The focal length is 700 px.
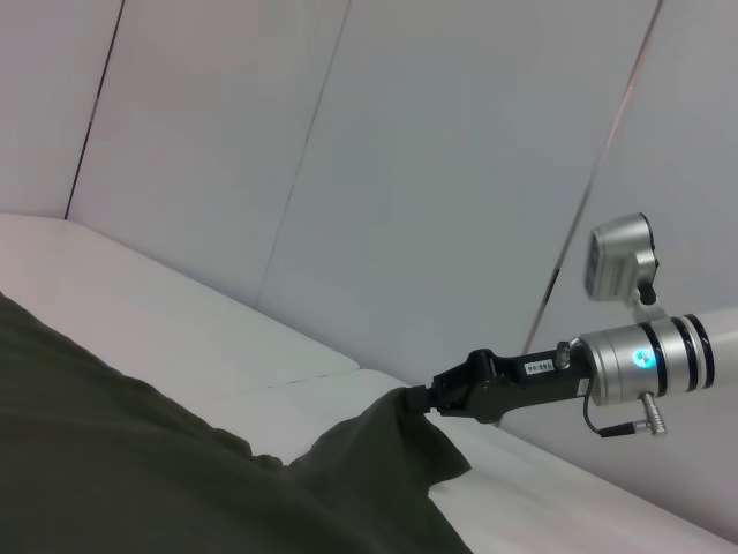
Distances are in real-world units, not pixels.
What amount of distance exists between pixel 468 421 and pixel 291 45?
57.4 cm

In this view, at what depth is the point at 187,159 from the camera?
1082 millimetres

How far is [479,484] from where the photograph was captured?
66.4 centimetres

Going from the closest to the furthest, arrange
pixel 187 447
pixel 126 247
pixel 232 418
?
1. pixel 187 447
2. pixel 232 418
3. pixel 126 247

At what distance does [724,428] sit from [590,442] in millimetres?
141

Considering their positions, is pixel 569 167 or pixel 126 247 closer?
pixel 569 167

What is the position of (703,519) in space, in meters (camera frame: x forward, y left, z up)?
(0.772, -0.373, -0.260)

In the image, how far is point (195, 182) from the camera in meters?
1.077

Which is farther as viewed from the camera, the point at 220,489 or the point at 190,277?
the point at 190,277

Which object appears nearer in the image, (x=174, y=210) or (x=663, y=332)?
(x=663, y=332)

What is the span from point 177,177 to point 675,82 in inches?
27.76

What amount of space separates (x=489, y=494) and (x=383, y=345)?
32.8 cm

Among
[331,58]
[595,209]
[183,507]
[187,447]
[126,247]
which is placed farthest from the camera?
[126,247]

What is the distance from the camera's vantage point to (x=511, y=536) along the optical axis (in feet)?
1.887

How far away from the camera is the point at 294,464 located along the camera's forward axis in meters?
0.564

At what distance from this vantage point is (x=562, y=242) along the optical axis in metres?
0.841

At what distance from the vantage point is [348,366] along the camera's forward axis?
898 mm

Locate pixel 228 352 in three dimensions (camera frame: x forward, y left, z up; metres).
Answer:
(0.788, 0.149, -0.080)

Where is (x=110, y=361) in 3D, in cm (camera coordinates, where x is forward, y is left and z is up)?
(64.5, 22.9, -7.3)

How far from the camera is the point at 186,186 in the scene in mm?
1085

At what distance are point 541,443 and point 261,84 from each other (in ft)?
2.054

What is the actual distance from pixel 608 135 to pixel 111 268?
0.663m

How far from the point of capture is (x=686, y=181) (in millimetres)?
780
